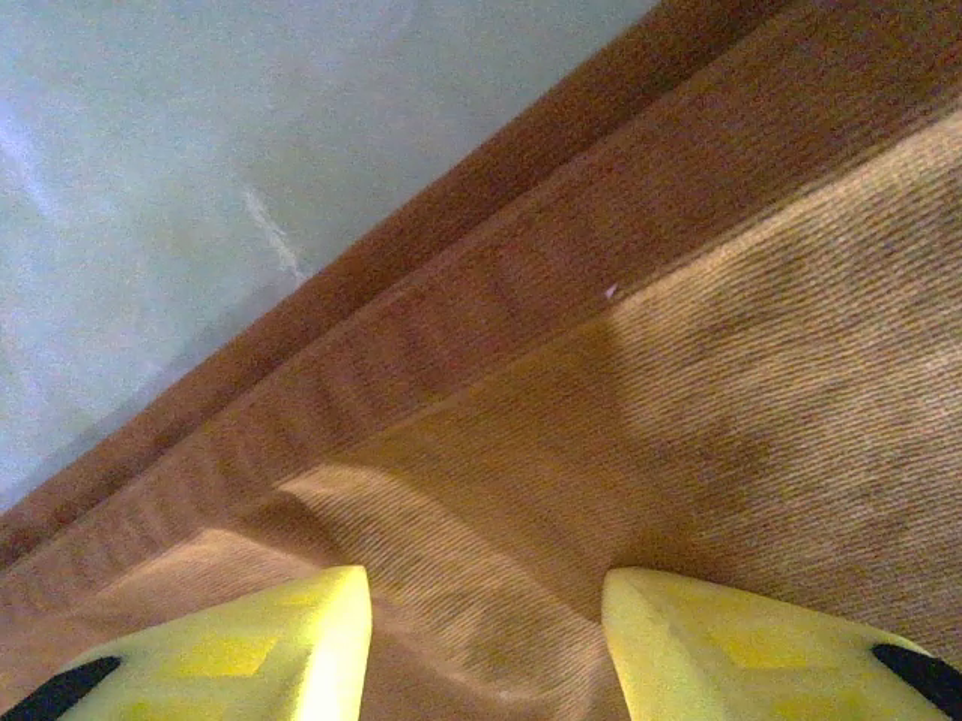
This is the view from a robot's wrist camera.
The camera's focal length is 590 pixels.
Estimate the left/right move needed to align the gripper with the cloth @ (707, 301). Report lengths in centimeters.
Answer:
Estimate: 2.2 centimetres right.
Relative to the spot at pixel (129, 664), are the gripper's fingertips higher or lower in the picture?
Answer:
The gripper's fingertips are higher in the picture.
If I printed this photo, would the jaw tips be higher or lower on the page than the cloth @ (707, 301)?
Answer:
In the photo, the jaw tips appear lower than the cloth @ (707, 301).
